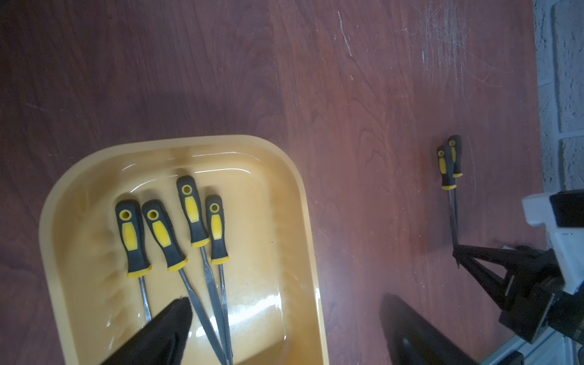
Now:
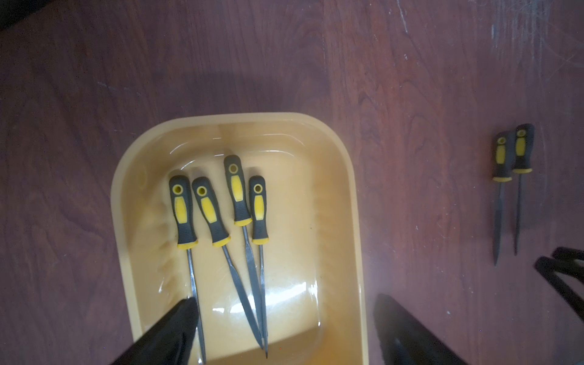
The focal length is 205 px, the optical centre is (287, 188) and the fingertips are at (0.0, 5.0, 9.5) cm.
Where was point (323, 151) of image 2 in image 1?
[277, 169]
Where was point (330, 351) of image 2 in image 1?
[295, 363]
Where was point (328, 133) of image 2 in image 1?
[278, 153]
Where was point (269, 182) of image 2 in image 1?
[226, 200]
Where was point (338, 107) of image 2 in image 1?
[292, 124]
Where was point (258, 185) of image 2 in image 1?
[215, 204]
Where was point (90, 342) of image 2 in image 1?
out of view
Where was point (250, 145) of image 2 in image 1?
[204, 164]
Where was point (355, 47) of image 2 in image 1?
[305, 69]
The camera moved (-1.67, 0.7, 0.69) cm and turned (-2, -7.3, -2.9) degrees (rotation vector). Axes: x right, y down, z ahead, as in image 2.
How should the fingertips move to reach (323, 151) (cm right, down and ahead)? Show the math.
In image 1: (277, 169)
Lens distortion: small
With the camera's turn undone = (277, 169) rotated by (2, 7.3, 2.9) degrees = (304, 162)
Shift in x = 304 − 323 = -19 px
Pixels from centre = 304 − 287 = 17 px
Depth = (focal length × move right − pixels from centre × move ahead) ÷ shift = (205 × (-1.67) − 17 × 0.69) ÷ (-19) = (-342.35 − 11.73) ÷ (-19) = -354.08 ÷ (-19) = 18.6 cm
Right of the camera ≈ 3.3 cm
Down from the camera ≈ -3.1 cm
From the fingertips = (right, down, depth) − fingertips = (3.3, -3.1, 18.6) − (0.0, 5.0, 9.5) = (3.3, -8.1, 9.1) cm
Would closing now pinch that exact spot? no
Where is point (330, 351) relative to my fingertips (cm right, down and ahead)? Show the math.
In image 1: (295, 363)
Lens distortion: small
With the camera's turn undone = (295, 363) rotated by (2, 7.3, 2.9) degrees = (312, 354)
Shift in x = 312 − 330 = -18 px
Pixels from centre = 312 − 287 = 25 px
Depth = (focal length × move right − pixels from centre × move ahead) ÷ shift = (205 × (-1.67) − 25 × 0.69) ÷ (-18) = (-342.35 − 17.25) ÷ (-18) = -359.6 ÷ (-18) = 20.0 cm
Right of the camera ≈ 4.2 cm
Down from the camera ≈ 15.0 cm
From the fingertips = (right, down, depth) − fingertips = (4.2, 15.0, 20.0) − (0.0, 5.0, 9.5) = (4.2, 10.0, 10.5) cm
Would closing now pinch that exact spot? no
